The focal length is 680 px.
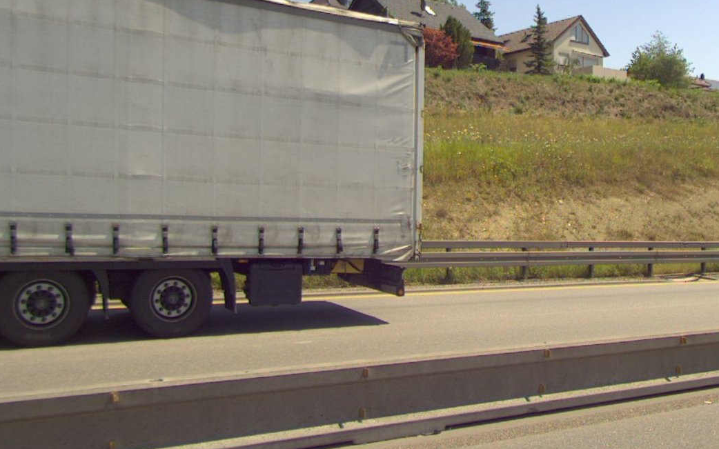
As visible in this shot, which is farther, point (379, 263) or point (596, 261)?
point (596, 261)

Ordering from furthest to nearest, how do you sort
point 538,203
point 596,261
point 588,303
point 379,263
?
point 538,203 → point 596,261 → point 588,303 → point 379,263

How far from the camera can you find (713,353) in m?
5.85

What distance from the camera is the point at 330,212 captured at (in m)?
8.89

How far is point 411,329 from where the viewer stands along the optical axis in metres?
8.56

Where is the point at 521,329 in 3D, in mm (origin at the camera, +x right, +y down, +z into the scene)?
(2046, 1276, 8398)

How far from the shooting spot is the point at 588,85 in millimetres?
46746

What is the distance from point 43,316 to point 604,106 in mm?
42699

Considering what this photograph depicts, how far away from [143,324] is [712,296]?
31.2ft

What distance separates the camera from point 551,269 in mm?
15503

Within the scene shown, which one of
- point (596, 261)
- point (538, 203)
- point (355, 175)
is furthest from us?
point (538, 203)

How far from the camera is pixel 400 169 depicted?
923 cm

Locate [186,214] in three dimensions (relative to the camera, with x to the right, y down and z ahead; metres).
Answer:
(-1.96, -0.12, 8.19)

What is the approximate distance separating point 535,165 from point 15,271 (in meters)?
18.9

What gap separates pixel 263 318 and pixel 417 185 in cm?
264

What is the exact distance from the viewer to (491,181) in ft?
72.3

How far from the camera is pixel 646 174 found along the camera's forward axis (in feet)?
84.9

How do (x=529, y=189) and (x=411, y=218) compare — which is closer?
(x=411, y=218)

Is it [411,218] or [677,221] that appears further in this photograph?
[677,221]

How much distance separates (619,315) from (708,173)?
21.8 metres

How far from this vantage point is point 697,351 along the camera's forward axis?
5852mm

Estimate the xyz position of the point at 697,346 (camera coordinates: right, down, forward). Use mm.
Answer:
(3055, 1068, 5826)

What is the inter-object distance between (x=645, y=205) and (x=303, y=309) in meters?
17.8
